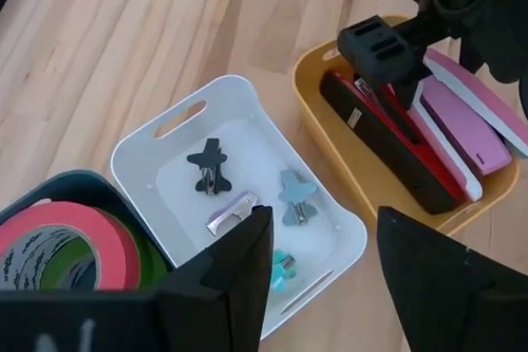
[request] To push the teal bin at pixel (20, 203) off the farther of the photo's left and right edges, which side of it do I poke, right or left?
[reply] left
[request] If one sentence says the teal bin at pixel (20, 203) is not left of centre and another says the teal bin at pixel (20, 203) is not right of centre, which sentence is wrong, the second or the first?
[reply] the first
